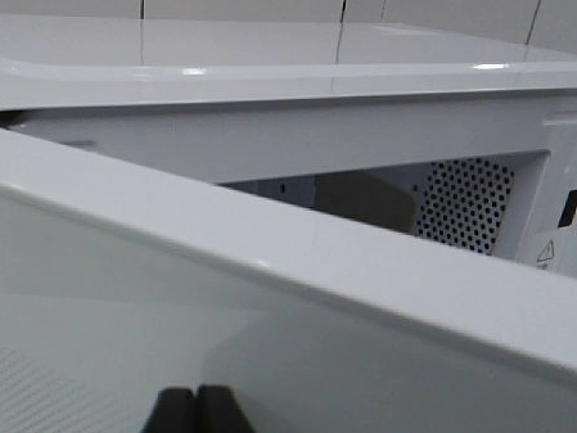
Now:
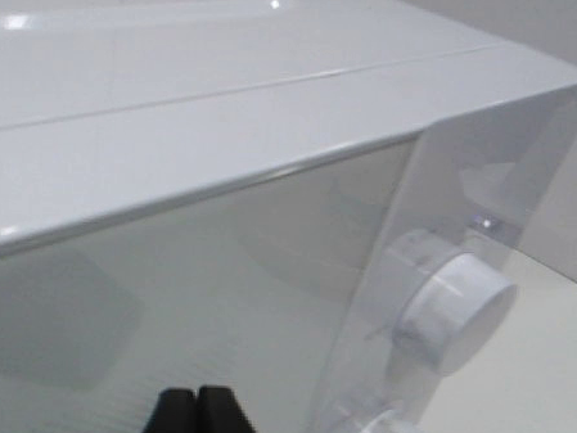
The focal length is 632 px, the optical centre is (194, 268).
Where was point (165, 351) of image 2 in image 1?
[563, 185]
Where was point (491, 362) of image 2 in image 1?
out of view
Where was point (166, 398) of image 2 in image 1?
on the gripper
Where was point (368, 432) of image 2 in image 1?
out of view
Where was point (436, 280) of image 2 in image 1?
out of view
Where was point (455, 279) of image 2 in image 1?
out of view
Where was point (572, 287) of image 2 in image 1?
out of view
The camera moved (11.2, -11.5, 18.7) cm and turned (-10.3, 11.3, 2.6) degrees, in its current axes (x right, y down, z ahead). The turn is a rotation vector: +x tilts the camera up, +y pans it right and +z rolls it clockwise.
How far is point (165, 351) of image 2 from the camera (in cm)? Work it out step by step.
Match in image 1: (563, 185)
Lens distortion: small
Without the rotation = (563, 185) rotated by (10.3, -11.3, -2.6) degrees = (416, 65)
Shift in y = 65 - 351 = -286 px
Pixels from centre = 65 - 268 = -203 px
Depth = (focal length * move down - pixels from centre * move ahead) / shift = (632 * (-11.5) - (-203) * 18.7) / (-286) = (-7268 - (-3796.1)) / (-286) = -3471.9 / (-286) = 12.1 cm
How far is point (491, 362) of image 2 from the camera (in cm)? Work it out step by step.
Match in image 1: out of view, so can't triangulate
Depth: about 49.5 cm
